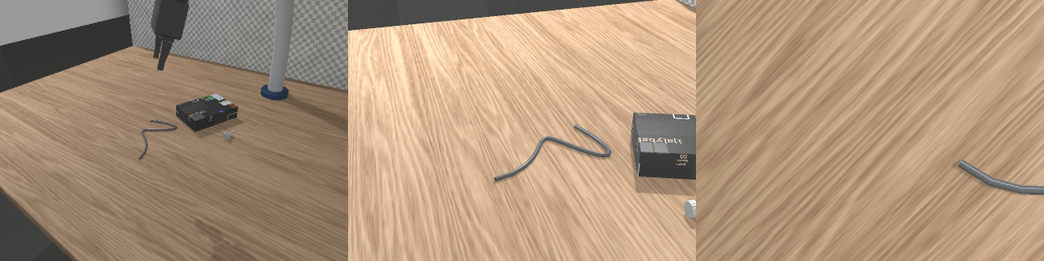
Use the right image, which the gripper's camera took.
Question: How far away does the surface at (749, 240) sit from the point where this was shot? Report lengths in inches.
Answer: 15.4

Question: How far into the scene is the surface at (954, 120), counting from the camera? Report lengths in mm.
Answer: 366

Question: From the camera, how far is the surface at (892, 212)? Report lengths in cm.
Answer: 36.8

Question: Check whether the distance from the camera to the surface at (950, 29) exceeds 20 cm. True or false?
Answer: true

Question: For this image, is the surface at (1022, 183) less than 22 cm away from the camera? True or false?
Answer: false

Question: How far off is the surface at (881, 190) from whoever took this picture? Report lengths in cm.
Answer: 37.2

